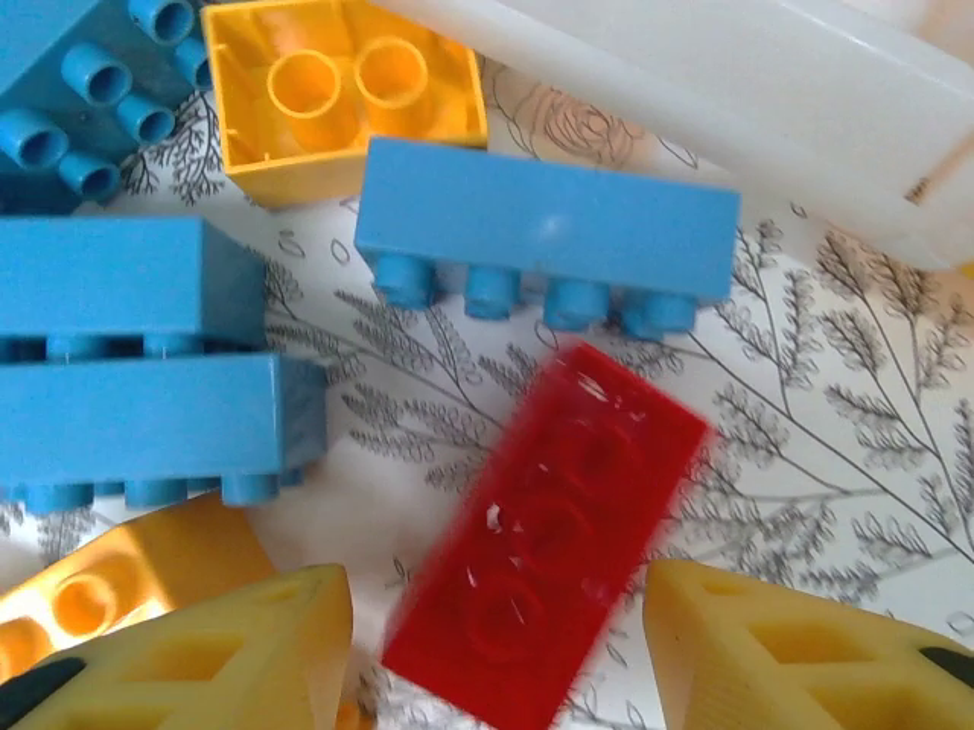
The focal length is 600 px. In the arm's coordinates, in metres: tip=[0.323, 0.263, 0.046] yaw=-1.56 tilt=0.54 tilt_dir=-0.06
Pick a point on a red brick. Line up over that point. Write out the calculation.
Red brick: pixel (548, 533)
Going straight down, the gripper lands at: (498, 587)
Gap right in the image ≈ 0.008 m
Gap up in the image ≈ 0.008 m
Image right, in the arm's axes = (cos(yaw), sin(yaw)) = (cos(-1.56), sin(-1.56)) = (0.011, -1.000)
Image up, in the arm's axes = (-sin(yaw), cos(yaw)) = (1.000, 0.011)
Move = gap right × image right + gap up × image up = 0.008 × (0.011, -1.000) + 0.008 × (1.000, 0.011) = (0.008, -0.008) m
New position = tip + move = (0.323, 0.263) + (0.008, -0.008) = (0.331, 0.255) m
Distance to move = √(0.008² + (-0.008)²) = 0.011 m
Lined up already (within 0.02 m)? 0.011 < 0.02, so yes
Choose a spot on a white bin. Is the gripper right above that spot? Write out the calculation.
White bin: pixel (731, 76)
Going straight down, the gripper lands at: (498, 587)
Gap right in the image ≈ 0.040 m
Gap up in the image ≈ 0.082 m
Image right, in the arm's axes = (cos(yaw), sin(yaw)) = (cos(-1.56), sin(-1.56)) = (0.011, -1.000)
Image up, in the arm's axes = (-sin(yaw), cos(yaw)) = (1.000, 0.011)
Move = gap right × image right + gap up × image up = 0.040 × (0.011, -1.000) + 0.082 × (1.000, 0.011) = (0.082, -0.039) m
New position = tip + move = (0.323, 0.263) + (0.082, -0.039) = (0.405, 0.224) m
Distance to move = √(0.082² + (-0.039)²) = 0.091 m
Lined up (within 0.02 m)? 0.091 ≥ 0.02, so no
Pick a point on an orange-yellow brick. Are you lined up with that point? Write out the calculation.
Orange-yellow brick: pixel (347, 96)
Going straight down, the gripper lands at: (498, 587)
Gap right in the image ≈ -0.026 m
Gap up in the image ≈ 0.086 m
Image right, in the arm's axes = (cos(yaw), sin(yaw)) = (cos(-1.56), sin(-1.56)) = (0.011, -1.000)
Image up, in the arm's axes = (-sin(yaw), cos(yaw)) = (1.000, 0.011)
Move = gap right × image right + gap up × image up = -0.026 × (0.011, -1.000) + 0.086 × (1.000, 0.011) = (0.086, 0.027) m
New position = tip + move = (0.323, 0.263) + (0.086, 0.027) = (0.409, 0.290) m
Distance to move = √(0.086² + 0.027²) = 0.090 m
Lined up (within 0.02 m)? 0.090 ≥ 0.02, so no
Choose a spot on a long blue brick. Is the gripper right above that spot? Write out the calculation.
Long blue brick: pixel (547, 221)
Going straight down, the gripper lands at: (498, 587)
Gap right in the image ≈ 0.010 m
Gap up in the image ≈ 0.059 m
Image right, in the arm's axes = (cos(yaw), sin(yaw)) = (cos(-1.56), sin(-1.56)) = (0.011, -1.000)
Image up, in the arm's axes = (-sin(yaw), cos(yaw)) = (1.000, 0.011)
Move = gap right × image right + gap up × image up = 0.010 × (0.011, -1.000) + 0.059 × (1.000, 0.011) = (0.059, -0.009) m
New position = tip + move = (0.323, 0.263) + (0.059, -0.009) = (0.382, 0.254) m
Distance to move = √(0.059² + (-0.009)²) = 0.060 m
Lined up (within 0.02 m)? 0.060 ≥ 0.02, so no
